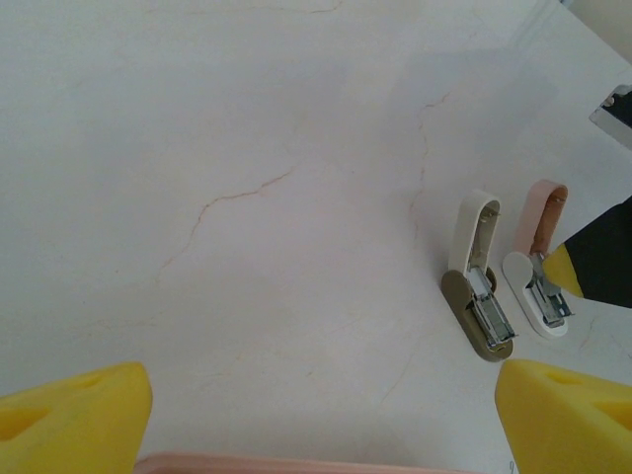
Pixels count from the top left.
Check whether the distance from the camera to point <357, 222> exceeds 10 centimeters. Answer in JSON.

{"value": true}

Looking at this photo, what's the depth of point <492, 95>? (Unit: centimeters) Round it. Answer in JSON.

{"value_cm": 44}

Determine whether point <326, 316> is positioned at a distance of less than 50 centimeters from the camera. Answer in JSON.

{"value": true}

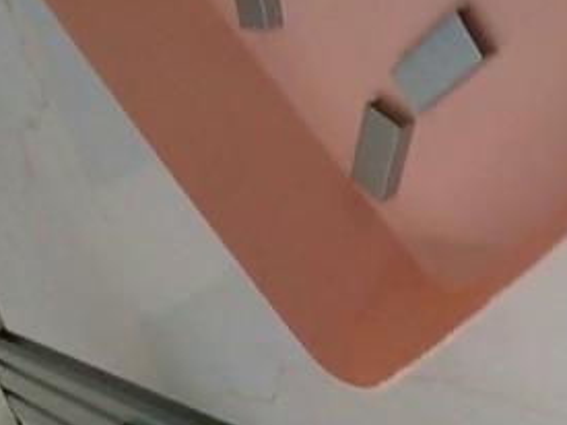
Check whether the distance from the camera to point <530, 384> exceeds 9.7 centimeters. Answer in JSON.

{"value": true}

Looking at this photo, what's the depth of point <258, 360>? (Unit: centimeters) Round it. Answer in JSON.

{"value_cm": 32}

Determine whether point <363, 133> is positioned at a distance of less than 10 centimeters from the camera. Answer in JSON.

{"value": false}

